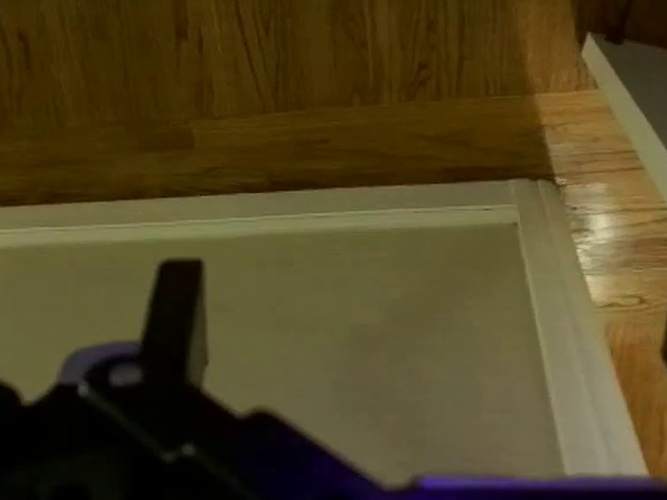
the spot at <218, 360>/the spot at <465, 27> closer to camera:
the spot at <218, 360>
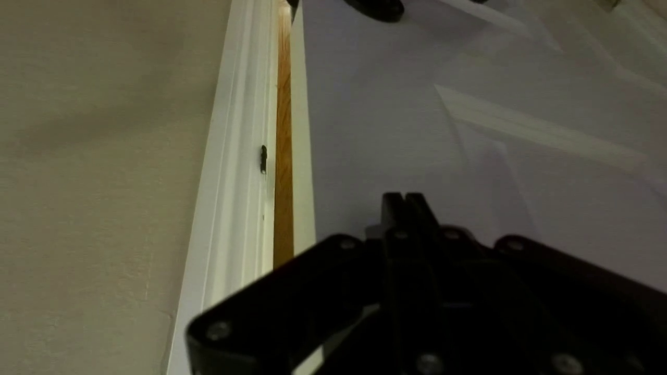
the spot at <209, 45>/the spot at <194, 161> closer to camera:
the spot at <194, 161>
